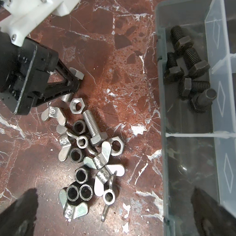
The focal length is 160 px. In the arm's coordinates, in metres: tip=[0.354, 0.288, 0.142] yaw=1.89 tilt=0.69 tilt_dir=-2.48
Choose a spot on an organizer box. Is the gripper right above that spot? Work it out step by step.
Organizer box: at (164, 109)
Where the gripper would land: (137, 162)
Error right in the image ≈ 0.037 m
Error up in the image ≈ 0.059 m
Image right, in the arm's axes = (cos(yaw), sin(yaw)) = (cos(1.89), sin(1.89)) = (-0.314, 0.949)
Image up, in the arm's axes = (-sin(yaw), cos(yaw)) = (-0.949, -0.314)
Move = error right × image right + error up × image up = 0.037 × (-0.314, 0.949) + 0.059 × (-0.949, -0.314) = (-0.068, 0.017) m
Goal = tip + move = (0.354, 0.288) + (-0.068, 0.017) = (0.286, 0.305) m
Distance to move = √((-0.068)² + 0.017²) = 0.070 m
Lined up (within 0.02 m)? 0.070 ≥ 0.02, so no
